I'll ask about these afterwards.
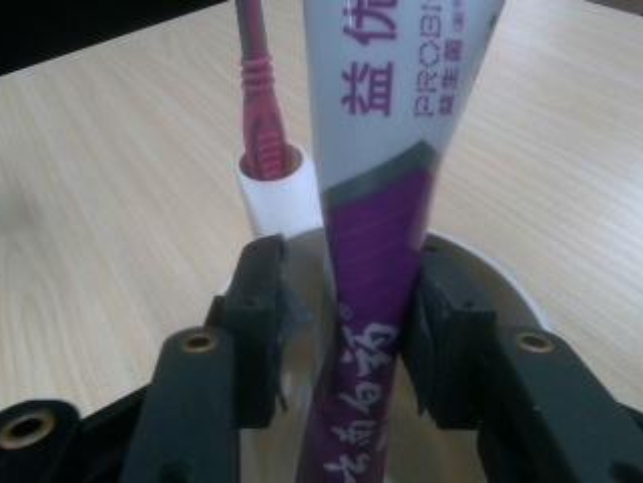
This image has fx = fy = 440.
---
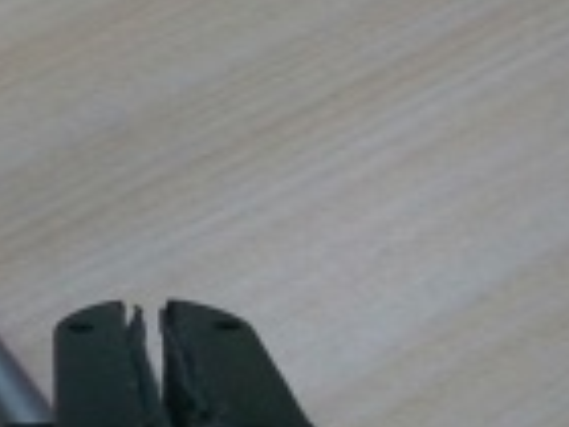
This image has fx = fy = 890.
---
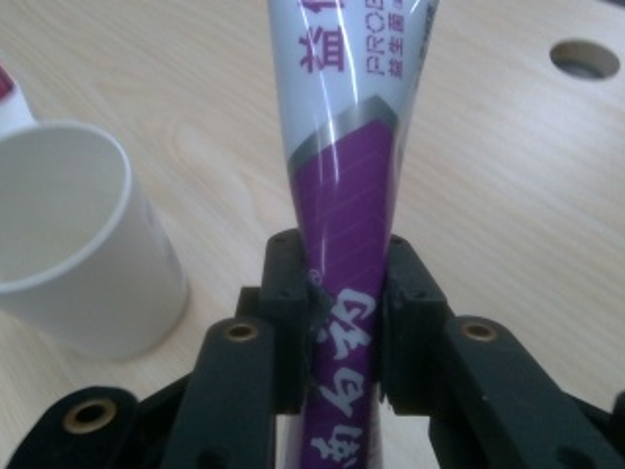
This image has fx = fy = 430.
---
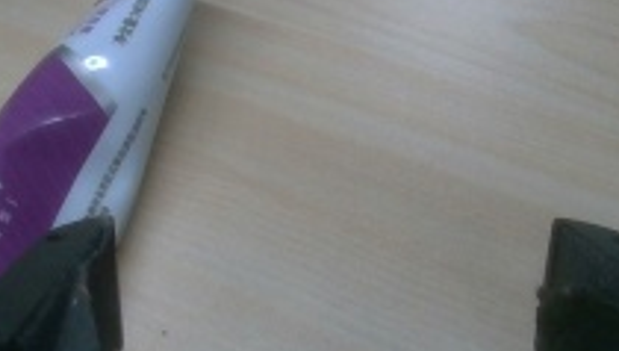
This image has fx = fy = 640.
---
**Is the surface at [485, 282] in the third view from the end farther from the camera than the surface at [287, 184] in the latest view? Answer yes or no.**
no

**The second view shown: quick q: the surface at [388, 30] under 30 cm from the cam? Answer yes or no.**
yes

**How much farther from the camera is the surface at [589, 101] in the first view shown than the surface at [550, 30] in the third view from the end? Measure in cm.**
15.1 cm

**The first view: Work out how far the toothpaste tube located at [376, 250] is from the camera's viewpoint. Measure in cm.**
7.5 cm

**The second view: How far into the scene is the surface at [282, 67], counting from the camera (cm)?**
15.7 cm

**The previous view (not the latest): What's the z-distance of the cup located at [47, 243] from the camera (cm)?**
20.5 cm

